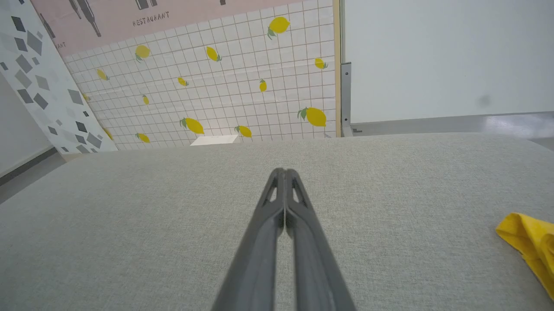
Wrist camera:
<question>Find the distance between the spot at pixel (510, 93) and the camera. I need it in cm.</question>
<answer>87.9 cm</answer>
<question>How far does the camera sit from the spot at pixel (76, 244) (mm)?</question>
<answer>268 mm</answer>
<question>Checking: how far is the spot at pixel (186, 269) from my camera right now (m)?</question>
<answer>0.215 m</answer>
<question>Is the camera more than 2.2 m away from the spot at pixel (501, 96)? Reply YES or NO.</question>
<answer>NO</answer>
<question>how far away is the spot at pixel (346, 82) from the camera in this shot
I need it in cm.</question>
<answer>96.1 cm</answer>
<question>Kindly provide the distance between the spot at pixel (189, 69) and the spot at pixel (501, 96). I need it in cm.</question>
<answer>136.2 cm</answer>
